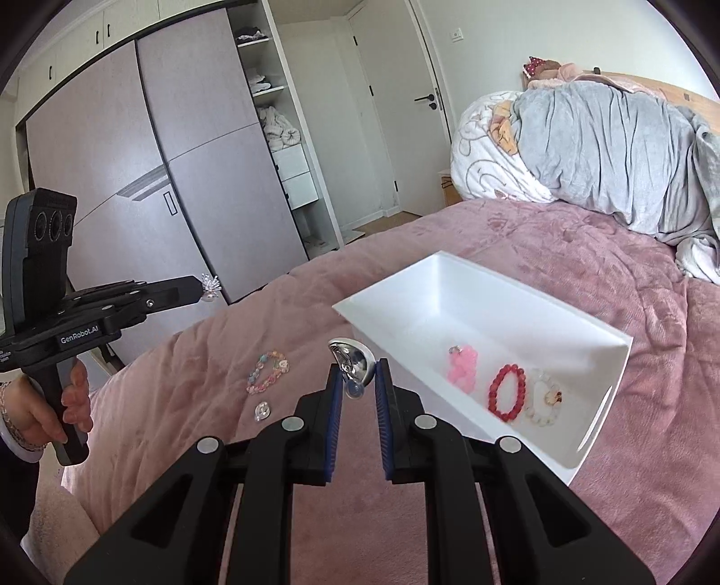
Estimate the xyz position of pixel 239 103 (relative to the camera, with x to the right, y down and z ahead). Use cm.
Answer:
(-68.8, -112.0, 117.6)

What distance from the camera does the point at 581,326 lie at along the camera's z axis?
0.713 ft

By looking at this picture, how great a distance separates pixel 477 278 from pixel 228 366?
400 millimetres

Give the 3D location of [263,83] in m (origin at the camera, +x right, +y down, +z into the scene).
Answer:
(-0.666, -1.498, 1.394)

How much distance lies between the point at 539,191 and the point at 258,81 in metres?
1.84

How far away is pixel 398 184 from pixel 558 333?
2.41 m

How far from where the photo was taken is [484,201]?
2.397ft

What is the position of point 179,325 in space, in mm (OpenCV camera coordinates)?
(-1119, 160, 1456)

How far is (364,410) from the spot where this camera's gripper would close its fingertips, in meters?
0.20

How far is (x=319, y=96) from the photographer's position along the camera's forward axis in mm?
1824

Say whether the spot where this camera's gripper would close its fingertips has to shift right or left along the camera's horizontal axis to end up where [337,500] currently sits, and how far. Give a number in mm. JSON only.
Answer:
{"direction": "left", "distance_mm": 23}

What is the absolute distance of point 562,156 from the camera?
0.52m

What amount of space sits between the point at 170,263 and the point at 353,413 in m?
1.52

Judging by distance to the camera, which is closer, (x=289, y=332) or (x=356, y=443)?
(x=356, y=443)

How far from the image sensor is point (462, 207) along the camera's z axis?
2.320ft

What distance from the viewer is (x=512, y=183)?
679mm

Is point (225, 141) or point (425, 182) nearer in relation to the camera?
point (225, 141)

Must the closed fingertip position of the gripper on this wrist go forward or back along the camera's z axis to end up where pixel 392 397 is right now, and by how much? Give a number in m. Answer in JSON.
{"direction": "back", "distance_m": 0.035}

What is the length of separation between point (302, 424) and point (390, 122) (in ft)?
7.94

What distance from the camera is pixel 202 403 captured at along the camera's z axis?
1.175ft

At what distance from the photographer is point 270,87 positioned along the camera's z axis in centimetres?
138.3

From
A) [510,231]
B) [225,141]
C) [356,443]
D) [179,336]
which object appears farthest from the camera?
[225,141]

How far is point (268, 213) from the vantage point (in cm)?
154.2

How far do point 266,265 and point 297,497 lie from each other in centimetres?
157.7

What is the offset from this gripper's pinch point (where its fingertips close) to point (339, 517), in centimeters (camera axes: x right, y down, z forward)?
(-2.0, 17.1, 7.3)

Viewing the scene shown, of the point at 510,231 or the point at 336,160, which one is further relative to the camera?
the point at 336,160

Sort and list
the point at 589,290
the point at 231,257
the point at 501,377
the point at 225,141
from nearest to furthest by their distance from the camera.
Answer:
1. the point at 501,377
2. the point at 589,290
3. the point at 225,141
4. the point at 231,257
